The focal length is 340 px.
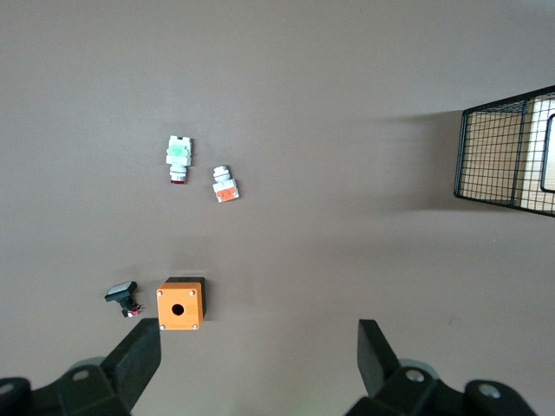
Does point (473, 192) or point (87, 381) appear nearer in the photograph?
point (87, 381)

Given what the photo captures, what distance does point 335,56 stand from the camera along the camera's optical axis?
585mm

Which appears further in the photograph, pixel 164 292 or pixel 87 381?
pixel 164 292

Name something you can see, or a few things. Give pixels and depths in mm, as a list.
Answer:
- orange-red block (226,185): 594 mm
- orange box (179,304): 596 mm
- red button (178,156): 584 mm
- black-bodied button (121,295): 622 mm

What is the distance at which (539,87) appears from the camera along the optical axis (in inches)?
23.25

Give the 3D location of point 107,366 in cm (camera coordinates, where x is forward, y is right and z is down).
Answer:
(11.6, -6.0, 5.4)

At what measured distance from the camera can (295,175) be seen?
0.618m

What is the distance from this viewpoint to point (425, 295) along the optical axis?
652 millimetres

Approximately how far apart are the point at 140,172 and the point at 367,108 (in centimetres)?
42.7

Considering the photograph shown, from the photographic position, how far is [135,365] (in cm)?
12.6

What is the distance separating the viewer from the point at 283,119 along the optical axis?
0.603m

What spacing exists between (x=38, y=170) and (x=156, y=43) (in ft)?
1.044

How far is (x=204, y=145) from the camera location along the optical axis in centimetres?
61.0

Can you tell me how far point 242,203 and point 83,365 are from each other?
52.2 cm

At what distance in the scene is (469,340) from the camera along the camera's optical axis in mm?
666

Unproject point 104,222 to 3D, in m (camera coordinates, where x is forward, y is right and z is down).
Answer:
(0.631, -0.332, 0.020)

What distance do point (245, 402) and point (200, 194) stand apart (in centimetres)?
43.9
